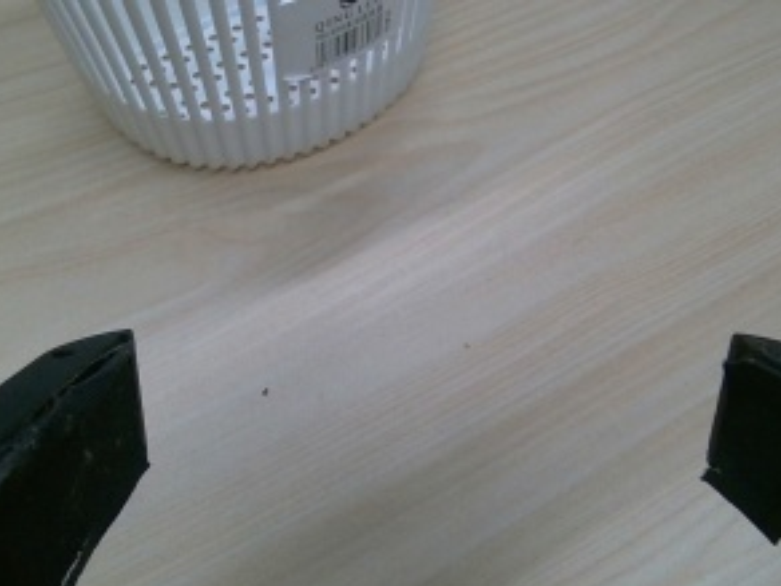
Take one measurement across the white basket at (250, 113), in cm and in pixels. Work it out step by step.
True span ~ 12.3 cm
Opposite edges: (86, 84), (407, 84)
Span in the image = 407 - 86 = 321 px
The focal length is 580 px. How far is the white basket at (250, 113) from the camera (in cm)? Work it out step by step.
Distance from the camera = focal length * true span / span in the image = 580 * 12.3 / 321 = 22.2 cm
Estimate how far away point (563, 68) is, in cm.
27.1
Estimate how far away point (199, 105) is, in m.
0.200
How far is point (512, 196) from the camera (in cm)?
23.6
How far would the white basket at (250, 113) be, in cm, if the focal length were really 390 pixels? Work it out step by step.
Distance from the camera = focal length * true span / span in the image = 390 * 12.3 / 321 = 14.9 cm
